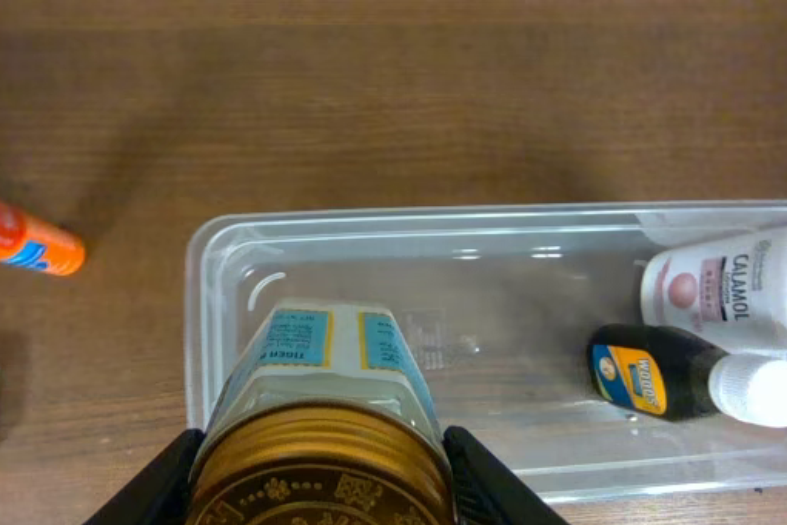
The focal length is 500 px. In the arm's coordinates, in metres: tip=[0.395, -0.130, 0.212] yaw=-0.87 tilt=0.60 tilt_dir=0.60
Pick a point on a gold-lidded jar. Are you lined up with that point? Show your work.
Gold-lidded jar: at (322, 479)
Spot straight below the gripper: (324, 455)
Gap right in the picture ≈ -0.002 m
Gap up in the picture ≈ 0.003 m
Picture right, in the arm's axes = (cos(yaw), sin(yaw)) = (cos(-0.87), sin(-0.87)) = (0.645, -0.764)
Picture up, in the arm's axes = (-sin(yaw), cos(yaw)) = (0.764, 0.645)
Move = gap right × picture right + gap up × picture up = -0.002 × (0.645, -0.764) + 0.003 × (0.764, 0.645) = (0.001, 0.003) m
Target = tip + move = (0.395, -0.130) + (0.001, 0.003) = (0.396, -0.127) m
Length of the move = √(0.001² + 0.003²) = 0.003 m
Lined up (within 0.02 m)? 0.003 < 0.02, so yes
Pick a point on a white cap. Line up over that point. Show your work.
White cap: at (756, 384)
Spot straight below the gripper: (324, 455)
Gap right in the picture ≈ 0.194 m
Gap up in the picture ≈ 0.007 m
Picture right, in the arm's axes = (cos(yaw), sin(yaw)) = (cos(-0.87), sin(-0.87)) = (0.645, -0.764)
Picture up, in the arm's axes = (-sin(yaw), cos(yaw)) = (0.764, 0.645)
Move = gap right × picture right + gap up × picture up = 0.194 × (0.645, -0.764) + 0.007 × (0.764, 0.645) = (0.130, -0.144) m
Target = tip + move = (0.395, -0.130) + (0.130, -0.144) = (0.525, -0.274) m
Length of the move = √(0.130² + (-0.144)²) = 0.194 m
Already lined up (within 0.02 m)? 0.194 ≥ 0.02, so no
